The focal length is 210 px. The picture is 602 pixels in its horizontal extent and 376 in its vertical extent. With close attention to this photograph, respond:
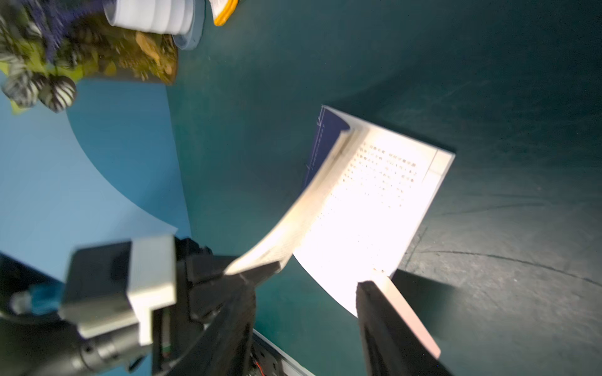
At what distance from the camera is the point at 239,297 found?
7.4cm

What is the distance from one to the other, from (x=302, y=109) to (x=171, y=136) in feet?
1.650

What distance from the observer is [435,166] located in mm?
167

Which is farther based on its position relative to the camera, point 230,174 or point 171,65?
point 171,65

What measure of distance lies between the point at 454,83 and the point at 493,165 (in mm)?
61

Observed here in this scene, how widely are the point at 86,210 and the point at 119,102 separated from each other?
0.256m

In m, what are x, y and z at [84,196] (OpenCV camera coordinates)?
(-0.506, 0.034, 0.493)

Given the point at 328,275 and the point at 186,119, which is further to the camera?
the point at 186,119

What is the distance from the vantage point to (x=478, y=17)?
0.140 metres

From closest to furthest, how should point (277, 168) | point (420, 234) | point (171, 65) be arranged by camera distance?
point (420, 234), point (277, 168), point (171, 65)

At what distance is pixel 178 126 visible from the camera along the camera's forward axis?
539mm

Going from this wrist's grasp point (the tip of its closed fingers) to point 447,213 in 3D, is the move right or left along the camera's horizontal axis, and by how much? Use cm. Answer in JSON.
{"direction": "right", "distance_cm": 11.6}

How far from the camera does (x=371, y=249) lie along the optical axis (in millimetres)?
211

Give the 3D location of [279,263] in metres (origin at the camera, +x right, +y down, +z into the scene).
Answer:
(-0.020, 0.074, 0.205)

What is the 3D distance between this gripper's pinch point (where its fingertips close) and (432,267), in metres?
0.140

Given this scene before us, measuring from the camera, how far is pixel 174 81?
51.7 cm

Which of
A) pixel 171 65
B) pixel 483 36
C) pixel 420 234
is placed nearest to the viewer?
pixel 483 36

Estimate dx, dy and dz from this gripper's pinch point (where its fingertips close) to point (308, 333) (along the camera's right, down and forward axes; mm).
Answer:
(12, 150, 201)

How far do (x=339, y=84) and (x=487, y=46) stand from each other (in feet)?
0.371

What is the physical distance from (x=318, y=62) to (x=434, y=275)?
0.222 meters

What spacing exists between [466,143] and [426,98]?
43 mm

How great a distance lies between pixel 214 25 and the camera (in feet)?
1.190

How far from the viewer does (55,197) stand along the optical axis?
0.464 metres

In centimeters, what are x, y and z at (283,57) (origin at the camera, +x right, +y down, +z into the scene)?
(-2.0, -14.4, 26.3)

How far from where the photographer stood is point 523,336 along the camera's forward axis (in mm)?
145

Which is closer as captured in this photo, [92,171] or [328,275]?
[328,275]

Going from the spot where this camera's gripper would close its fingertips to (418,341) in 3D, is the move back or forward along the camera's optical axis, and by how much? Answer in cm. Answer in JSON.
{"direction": "back", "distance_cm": 4.1}
